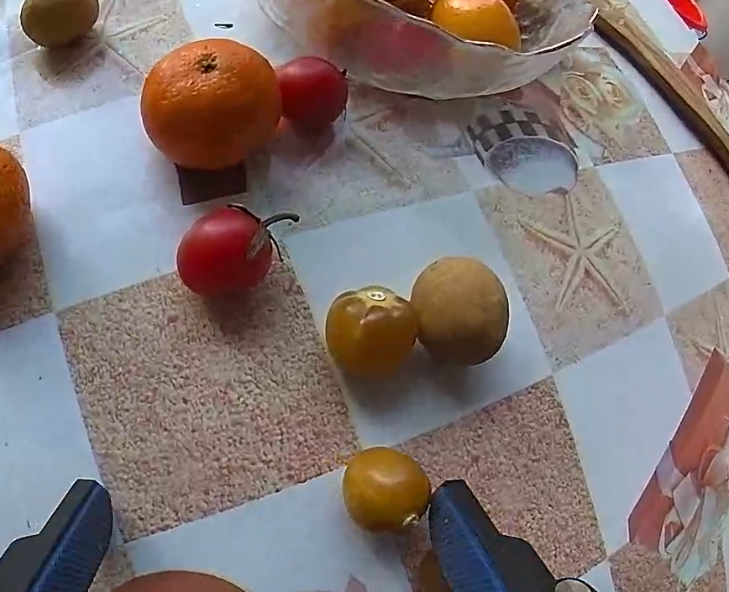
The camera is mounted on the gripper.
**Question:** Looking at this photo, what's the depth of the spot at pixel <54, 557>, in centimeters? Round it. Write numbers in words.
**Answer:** Seven centimetres

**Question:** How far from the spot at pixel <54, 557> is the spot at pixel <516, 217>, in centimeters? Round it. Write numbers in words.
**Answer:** Sixteen centimetres

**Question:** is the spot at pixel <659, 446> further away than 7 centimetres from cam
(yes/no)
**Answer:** Yes

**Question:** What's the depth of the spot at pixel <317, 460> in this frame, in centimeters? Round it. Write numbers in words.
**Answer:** Twelve centimetres

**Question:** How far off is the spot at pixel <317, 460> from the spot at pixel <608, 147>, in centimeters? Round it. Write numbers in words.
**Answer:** Seventeen centimetres

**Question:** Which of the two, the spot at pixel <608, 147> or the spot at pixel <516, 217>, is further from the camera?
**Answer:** The spot at pixel <608, 147>

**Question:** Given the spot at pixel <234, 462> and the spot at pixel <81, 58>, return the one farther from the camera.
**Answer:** The spot at pixel <81, 58>

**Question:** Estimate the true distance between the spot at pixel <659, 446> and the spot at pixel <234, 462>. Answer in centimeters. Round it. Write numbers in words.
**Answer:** Fourteen centimetres

